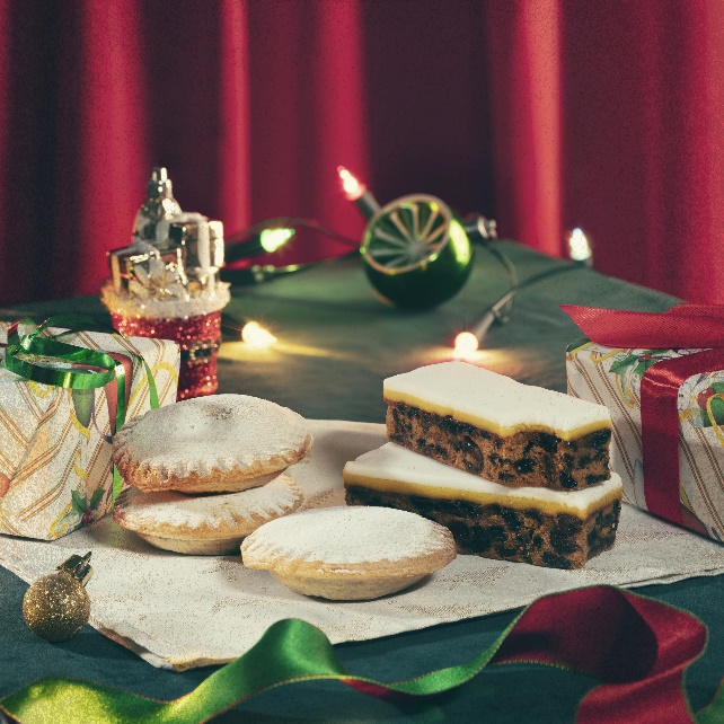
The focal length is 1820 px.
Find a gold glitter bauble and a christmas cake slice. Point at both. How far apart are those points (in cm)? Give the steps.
Gold glitter bauble: at (56, 607), depth ≈ 55.3 cm
Christmas cake slice: at (489, 509), depth ≈ 60.7 cm
Gap in the image plane ≈ 13.8 cm
Depth gap = 60.7 - 55.3 = 5.4 cm
Straight-line distance = √(gap in the image plane² + depth gap²) = √(13.8² + 5.4²) = 14.8 cm
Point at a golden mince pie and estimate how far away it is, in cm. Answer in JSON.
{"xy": [350, 552], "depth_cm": 56.8}
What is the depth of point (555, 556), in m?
0.602
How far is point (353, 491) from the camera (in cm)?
63.6
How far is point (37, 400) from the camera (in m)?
0.624
